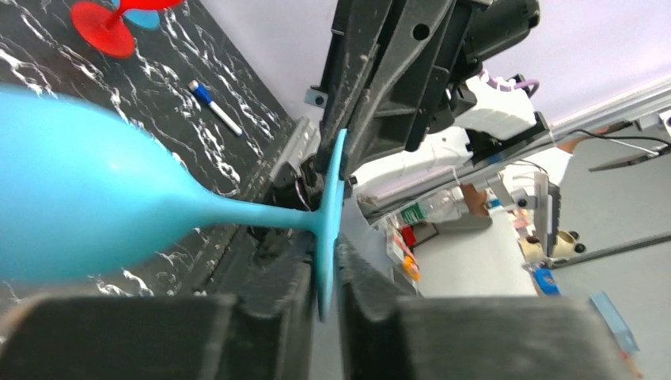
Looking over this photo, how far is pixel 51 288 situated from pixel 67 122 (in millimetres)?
257

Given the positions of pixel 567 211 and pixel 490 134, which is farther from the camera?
pixel 567 211

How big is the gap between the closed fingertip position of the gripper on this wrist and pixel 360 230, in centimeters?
70.0

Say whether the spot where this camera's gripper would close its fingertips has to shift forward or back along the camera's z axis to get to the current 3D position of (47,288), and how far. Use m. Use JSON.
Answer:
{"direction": "forward", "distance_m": 0.140}

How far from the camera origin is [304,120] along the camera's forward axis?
2.648ft

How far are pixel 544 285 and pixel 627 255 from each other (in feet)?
1.970

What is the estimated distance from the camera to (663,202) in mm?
2458

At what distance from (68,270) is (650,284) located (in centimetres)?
308.4

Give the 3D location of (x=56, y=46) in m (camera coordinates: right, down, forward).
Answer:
(-0.305, -0.165, 0.378)

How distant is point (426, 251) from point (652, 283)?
1.537m

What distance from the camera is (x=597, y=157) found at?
2.893 m

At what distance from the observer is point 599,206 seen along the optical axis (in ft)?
8.758

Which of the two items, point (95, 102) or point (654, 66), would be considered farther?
point (654, 66)

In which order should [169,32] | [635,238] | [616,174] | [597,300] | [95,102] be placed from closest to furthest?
1. [95,102]
2. [169,32]
3. [597,300]
4. [635,238]
5. [616,174]

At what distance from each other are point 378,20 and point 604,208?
327.2cm

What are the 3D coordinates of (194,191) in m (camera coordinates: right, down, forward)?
(-0.053, -0.001, 0.135)

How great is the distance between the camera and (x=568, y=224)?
8.908 feet

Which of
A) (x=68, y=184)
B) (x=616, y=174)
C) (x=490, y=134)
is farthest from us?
(x=616, y=174)

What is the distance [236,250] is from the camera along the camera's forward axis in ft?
1.598

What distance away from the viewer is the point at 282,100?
2.579ft

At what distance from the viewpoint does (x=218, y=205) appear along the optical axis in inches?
5.37

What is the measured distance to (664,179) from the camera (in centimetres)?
254.3

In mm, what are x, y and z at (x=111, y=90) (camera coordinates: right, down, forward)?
(-267, -126, 414)

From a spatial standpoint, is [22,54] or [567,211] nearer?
[22,54]

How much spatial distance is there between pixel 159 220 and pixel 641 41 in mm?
824

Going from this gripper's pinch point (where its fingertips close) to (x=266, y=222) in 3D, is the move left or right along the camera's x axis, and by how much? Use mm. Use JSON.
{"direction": "left", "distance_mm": 23}

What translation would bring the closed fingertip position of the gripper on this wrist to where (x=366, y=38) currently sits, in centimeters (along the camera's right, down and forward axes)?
(2.0, -8.9, 0.8)
